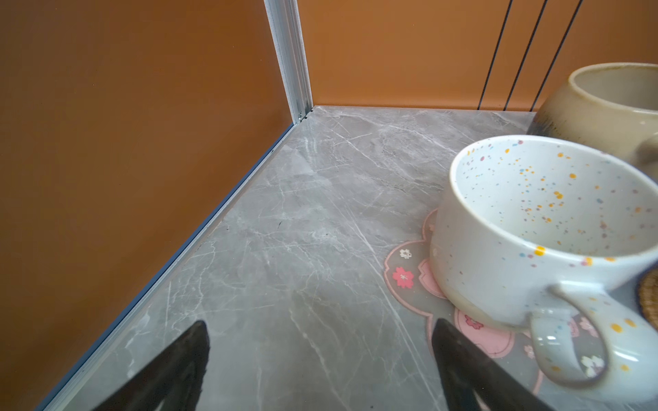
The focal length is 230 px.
| fingertip distance (the white speckled cup at (533, 232)) | 7.2in. |
| gripper approach distance the pink flower coaster at (405, 278) | 3.4in. |
